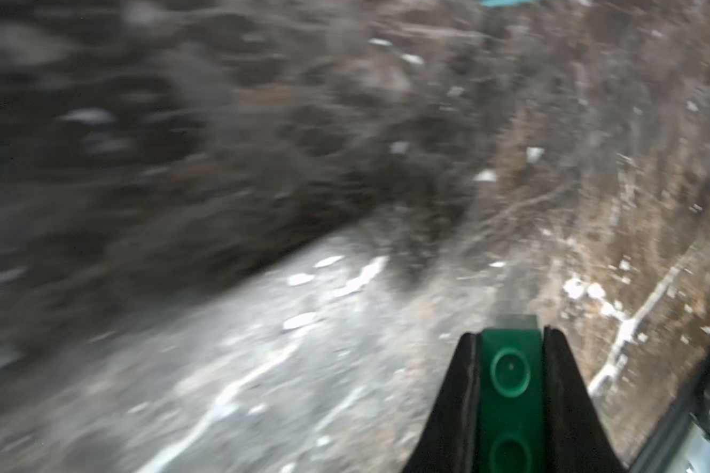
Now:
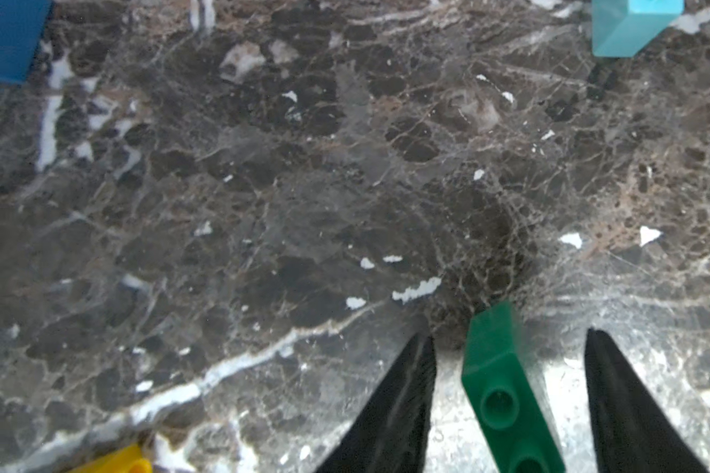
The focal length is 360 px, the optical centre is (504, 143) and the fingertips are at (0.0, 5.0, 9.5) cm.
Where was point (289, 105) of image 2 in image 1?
[85, 132]
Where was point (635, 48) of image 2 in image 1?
out of view
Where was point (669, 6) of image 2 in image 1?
out of view
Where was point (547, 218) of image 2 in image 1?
[465, 165]
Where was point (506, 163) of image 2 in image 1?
[424, 128]
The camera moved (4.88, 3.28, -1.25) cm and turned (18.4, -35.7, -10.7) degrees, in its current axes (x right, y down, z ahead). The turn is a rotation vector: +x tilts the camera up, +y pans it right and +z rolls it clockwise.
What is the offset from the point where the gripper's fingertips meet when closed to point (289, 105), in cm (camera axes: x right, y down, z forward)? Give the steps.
Match in image 1: (85, 132)
Lens distortion: small
Without the rotation = (85, 132) rotated by (-18.4, 35.7, 10.7) degrees = (411, 200)
Shift in x = 411 - 289 = 122 px
Pixels from centre = 411 - 504 = -93 px
Depth = (focal length · move right - pixels from centre · move ahead) / shift = (360 · 4.88 - (-93) · (-1.25)) / 122 = (1756.8 - 116.25) / 122 = 1640.55 / 122 = 13.4 cm
Right of the camera = (x - centre x) · depth / focal length = (289 - 504) · 13.4 / 360 = -8.0 cm
Down from the camera = (y - centre y) · depth / focal length = (105 - 143) · 13.4 / 360 = -1.4 cm
Offset = (right, down, depth) - fingertips = (-8.0, -1.4, 13.4) - (0.0, 5.0, 9.5) = (-8.0, -6.4, 3.9) cm
Is that point where the fingertips would close? no
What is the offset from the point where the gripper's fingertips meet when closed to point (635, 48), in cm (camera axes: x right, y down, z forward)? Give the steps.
Match in image 1: out of view, so can't triangulate
Estimated depth ≈ 12.8 cm
Right of the camera ≈ 4.7 cm
Down from the camera ≈ -3.2 cm
Offset = (right, down, depth) - fingertips = (4.7, -3.2, 12.8) - (0.0, 5.0, 9.5) = (4.7, -8.2, 3.3) cm
Is that point where the fingertips would close? no
